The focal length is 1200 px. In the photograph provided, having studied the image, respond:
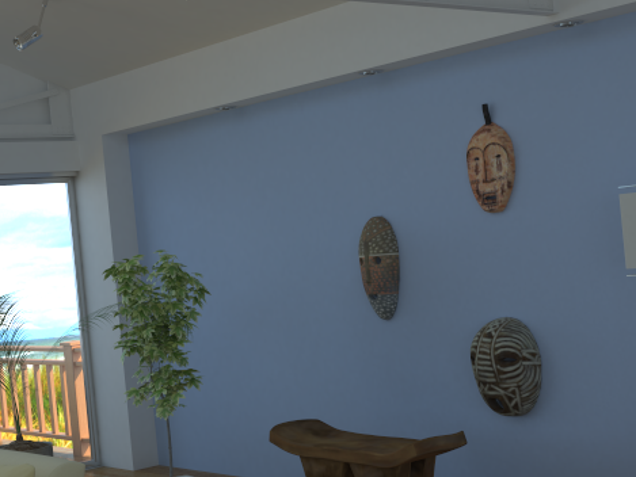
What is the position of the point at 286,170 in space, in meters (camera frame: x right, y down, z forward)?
(-0.18, -0.38, 6.75)

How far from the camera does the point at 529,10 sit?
495cm

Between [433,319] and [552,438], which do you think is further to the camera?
[433,319]

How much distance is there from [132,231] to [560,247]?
3390 millimetres

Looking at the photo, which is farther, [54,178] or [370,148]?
[54,178]

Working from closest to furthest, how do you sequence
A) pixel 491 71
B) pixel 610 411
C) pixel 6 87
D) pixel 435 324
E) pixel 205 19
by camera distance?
pixel 610 411 < pixel 491 71 < pixel 435 324 < pixel 205 19 < pixel 6 87

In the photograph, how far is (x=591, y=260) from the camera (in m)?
5.29

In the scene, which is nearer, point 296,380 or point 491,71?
point 491,71

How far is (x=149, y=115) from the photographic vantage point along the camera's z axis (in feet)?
24.2

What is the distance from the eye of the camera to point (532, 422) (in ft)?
18.3

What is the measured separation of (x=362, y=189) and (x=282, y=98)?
31.5 inches

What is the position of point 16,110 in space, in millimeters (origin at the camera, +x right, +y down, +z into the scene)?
(-1978, -842, 7827)

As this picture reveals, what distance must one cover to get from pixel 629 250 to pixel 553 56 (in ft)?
3.32

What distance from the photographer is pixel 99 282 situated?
7.93 meters

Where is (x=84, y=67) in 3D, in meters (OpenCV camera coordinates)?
(-1.48, -1.09, 7.57)

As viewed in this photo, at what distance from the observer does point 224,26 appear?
657cm

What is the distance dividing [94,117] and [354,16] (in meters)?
2.49

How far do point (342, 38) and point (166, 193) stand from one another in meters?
2.05

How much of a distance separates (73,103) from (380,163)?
8.91 ft

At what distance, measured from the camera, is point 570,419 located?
17.8 ft

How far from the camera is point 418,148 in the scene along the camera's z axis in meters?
6.00

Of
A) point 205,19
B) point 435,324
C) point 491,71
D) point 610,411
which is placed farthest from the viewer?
point 205,19

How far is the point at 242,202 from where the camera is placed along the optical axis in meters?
7.07
